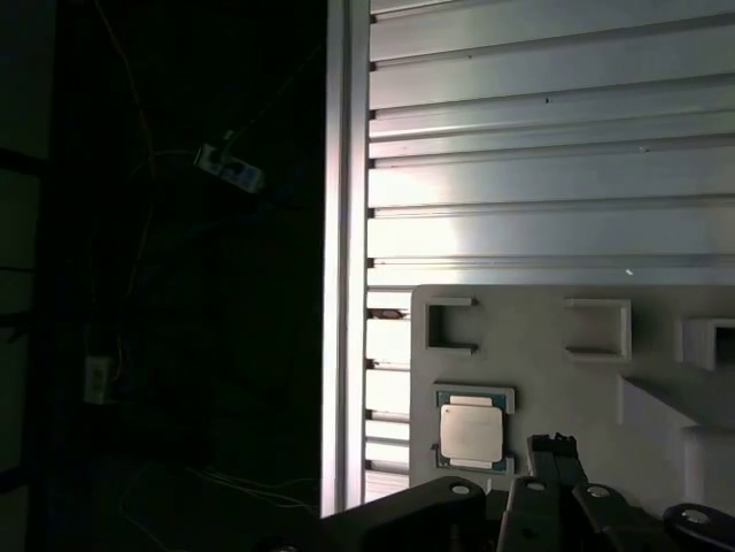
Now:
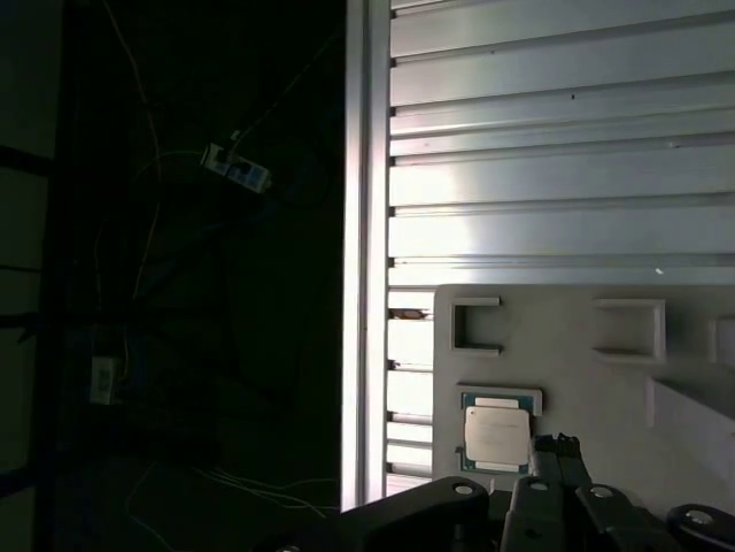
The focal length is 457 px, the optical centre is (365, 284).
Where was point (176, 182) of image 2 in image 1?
[169, 182]
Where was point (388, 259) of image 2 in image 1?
[367, 259]
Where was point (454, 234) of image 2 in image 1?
[432, 235]
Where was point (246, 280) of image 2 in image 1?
[239, 279]
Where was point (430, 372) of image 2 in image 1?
[407, 370]
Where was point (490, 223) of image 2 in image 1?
[467, 225]
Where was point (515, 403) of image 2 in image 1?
[488, 401]
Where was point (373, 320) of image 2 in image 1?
[352, 319]
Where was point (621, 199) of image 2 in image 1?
[594, 201]
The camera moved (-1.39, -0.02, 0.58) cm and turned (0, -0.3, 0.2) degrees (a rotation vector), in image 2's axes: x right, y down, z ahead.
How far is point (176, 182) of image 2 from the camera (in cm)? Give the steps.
In image 1: (169, 182)
Lens distortion: small
With the camera's turn undone = (169, 182) rotated by (0, 0.3, -0.2) degrees = (171, 183)
Disparity in x = 171 - 176 = -5 px, too small to triangulate
Depth ≈ 131.3 cm
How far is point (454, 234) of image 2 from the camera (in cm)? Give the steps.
In image 1: (432, 235)
Lens distortion: small
With the camera's turn undone = (432, 235) rotated by (0, 0.3, -0.2) degrees = (434, 235)
Disparity in x = 434 - 454 = -20 px
Pixels from centre = 434 - 365 = 69 px
Depth = (focal length · move right - pixels from centre · move ahead) / disparity = (457 · (-1.39) - 69 · 0.58) / (-20) = (-635.23 - 40.02) / (-20) = -675.25 / (-20) = 33.8 cm
